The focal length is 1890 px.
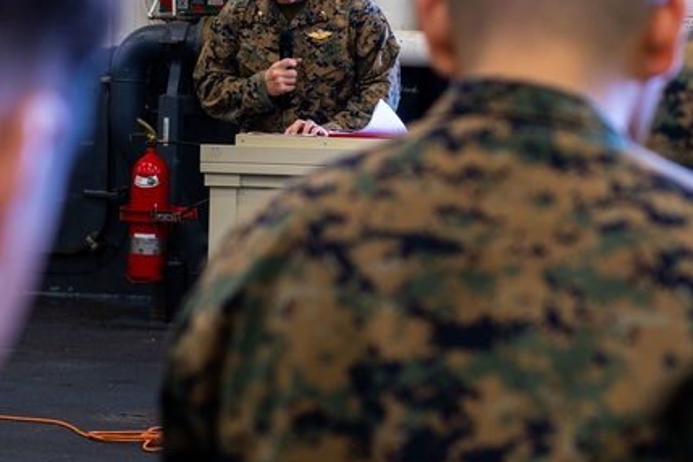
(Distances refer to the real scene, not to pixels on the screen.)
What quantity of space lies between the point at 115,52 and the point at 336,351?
23.7 feet

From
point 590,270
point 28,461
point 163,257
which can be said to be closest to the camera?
point 590,270

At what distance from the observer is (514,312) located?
1508mm

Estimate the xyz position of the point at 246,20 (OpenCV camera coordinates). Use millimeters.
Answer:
(-356, -749, 6682)

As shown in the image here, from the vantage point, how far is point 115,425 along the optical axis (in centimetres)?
620

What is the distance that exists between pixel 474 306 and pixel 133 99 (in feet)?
23.3

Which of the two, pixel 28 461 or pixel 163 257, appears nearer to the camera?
pixel 28 461

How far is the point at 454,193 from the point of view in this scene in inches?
60.9

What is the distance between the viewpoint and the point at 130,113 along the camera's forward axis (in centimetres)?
852

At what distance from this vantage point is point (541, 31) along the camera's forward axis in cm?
165

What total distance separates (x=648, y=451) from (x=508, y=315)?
0.49 feet

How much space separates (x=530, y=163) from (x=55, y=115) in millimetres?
755

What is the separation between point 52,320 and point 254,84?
7.51 ft

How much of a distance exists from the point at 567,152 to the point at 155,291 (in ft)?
22.7

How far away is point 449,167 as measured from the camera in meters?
1.56

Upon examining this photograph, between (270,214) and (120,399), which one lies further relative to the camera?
(120,399)

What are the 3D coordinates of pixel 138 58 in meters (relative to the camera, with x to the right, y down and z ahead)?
(-0.94, -0.78, 8.50)

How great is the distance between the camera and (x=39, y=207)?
841 millimetres

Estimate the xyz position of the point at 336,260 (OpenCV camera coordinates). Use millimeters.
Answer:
(-8, 24, 1557)

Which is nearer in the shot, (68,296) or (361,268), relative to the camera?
(361,268)

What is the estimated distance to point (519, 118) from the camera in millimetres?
1566

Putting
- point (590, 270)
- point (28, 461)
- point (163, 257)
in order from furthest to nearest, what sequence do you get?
1. point (163, 257)
2. point (28, 461)
3. point (590, 270)

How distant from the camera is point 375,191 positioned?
1571 millimetres
